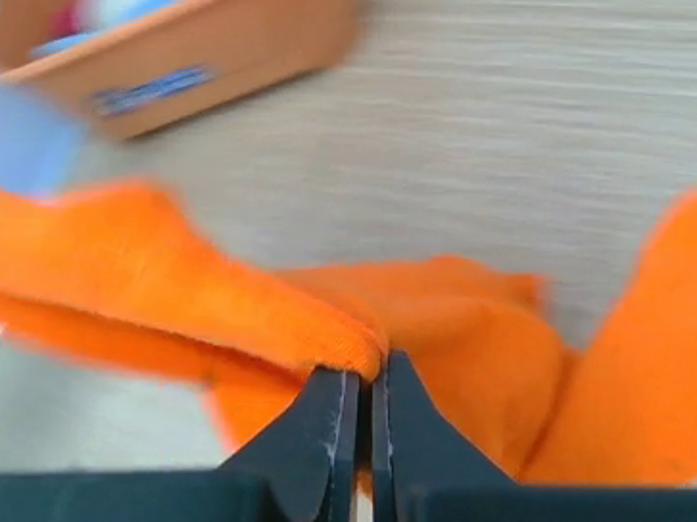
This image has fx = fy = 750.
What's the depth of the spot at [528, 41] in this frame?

68.9cm, roughly.

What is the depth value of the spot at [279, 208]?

Maybe 74.2cm.

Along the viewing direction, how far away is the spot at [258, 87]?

Maybe 78.1cm.

